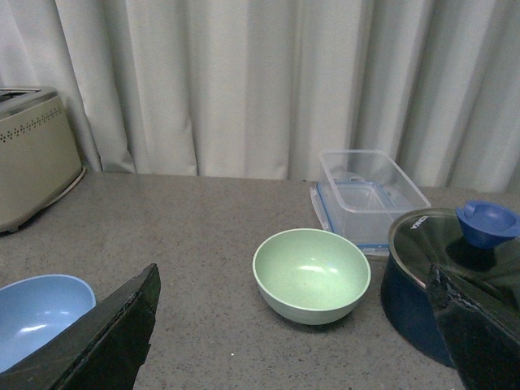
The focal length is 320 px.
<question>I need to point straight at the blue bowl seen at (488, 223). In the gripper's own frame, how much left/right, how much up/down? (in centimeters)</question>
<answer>21.8 cm to the right, then 11.1 cm down</answer>
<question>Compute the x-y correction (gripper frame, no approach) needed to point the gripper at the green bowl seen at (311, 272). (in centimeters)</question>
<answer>5.9 cm to the right, then 23.1 cm down</answer>
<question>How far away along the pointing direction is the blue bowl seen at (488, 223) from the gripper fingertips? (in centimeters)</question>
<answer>18.8 cm</answer>
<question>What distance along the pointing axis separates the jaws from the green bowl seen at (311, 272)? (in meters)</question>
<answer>0.248 m</answer>
